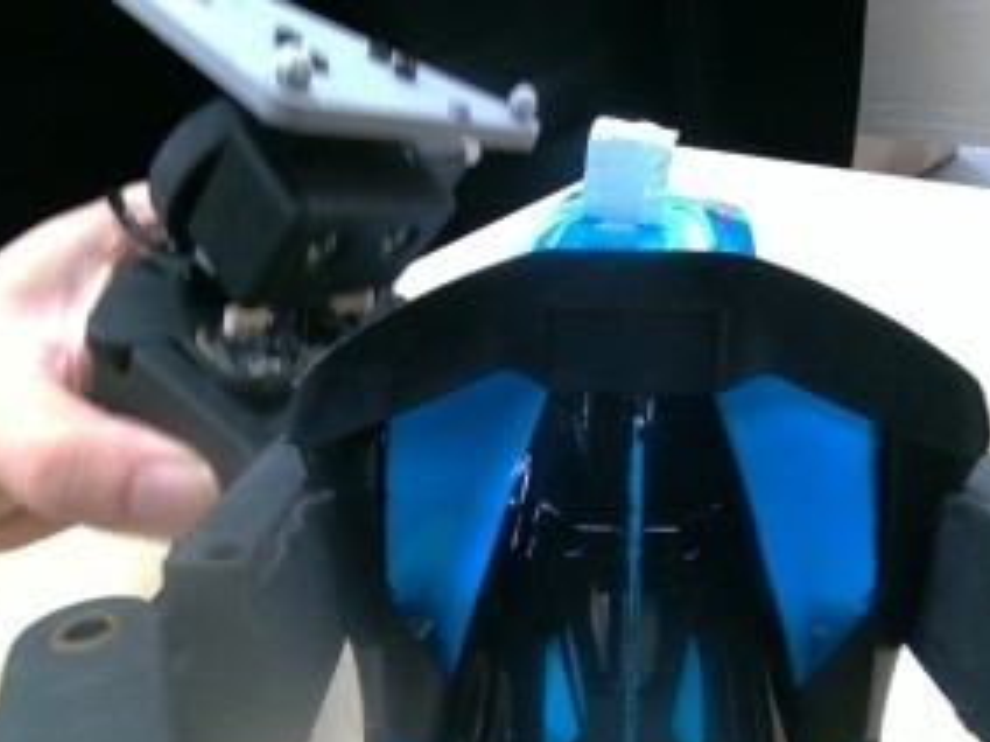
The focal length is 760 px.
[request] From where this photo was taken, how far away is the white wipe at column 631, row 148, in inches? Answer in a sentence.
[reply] In this image, the depth of the white wipe at column 631, row 148 is roughly 12.6 in.
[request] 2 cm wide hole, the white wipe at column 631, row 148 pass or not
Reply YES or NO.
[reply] NO.
